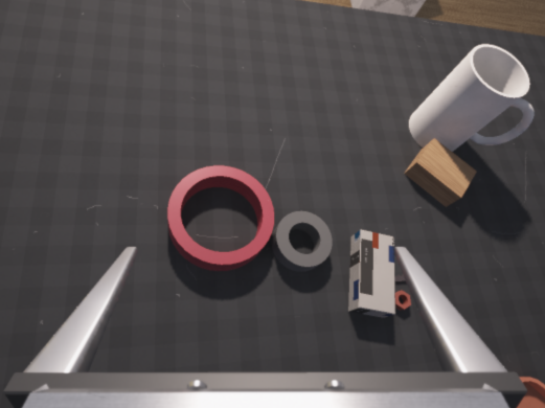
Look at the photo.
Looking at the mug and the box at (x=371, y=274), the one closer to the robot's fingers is the box.
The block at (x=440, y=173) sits 0.338 m from the gripper's fingertips.
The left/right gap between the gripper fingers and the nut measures 0.138 m right.
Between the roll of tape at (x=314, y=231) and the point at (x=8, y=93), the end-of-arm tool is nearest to the roll of tape at (x=314, y=231).
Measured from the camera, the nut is 0.377 m away.
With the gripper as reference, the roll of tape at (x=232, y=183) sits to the left.
